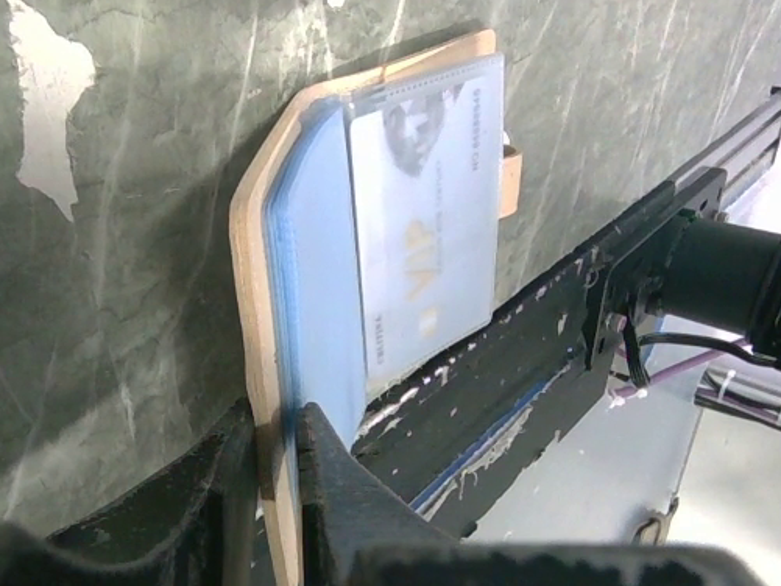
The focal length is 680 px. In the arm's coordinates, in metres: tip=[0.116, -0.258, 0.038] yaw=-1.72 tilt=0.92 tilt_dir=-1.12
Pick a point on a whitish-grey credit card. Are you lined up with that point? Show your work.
Whitish-grey credit card: at (427, 120)
Going straight down, the gripper lands at: (180, 362)
Error right in the picture ≈ 0.078 m
Error up in the picture ≈ 0.053 m
Picture right, in the arm's axes = (cos(yaw), sin(yaw)) = (cos(-1.72), sin(-1.72)) = (-0.149, -0.989)
Picture up, in the arm's axes = (-sin(yaw), cos(yaw)) = (0.989, -0.149)
Move = error right × picture right + error up × picture up = 0.078 × (-0.149, -0.989) + 0.053 × (0.989, -0.149) = (0.041, -0.085) m
Target = tip + move = (0.116, -0.258) + (0.041, -0.085) = (0.157, -0.343) m
Length of the move = √(0.041² + (-0.085)²) = 0.094 m
Lined up (within 0.02 m)? 0.094 ≥ 0.02, so no
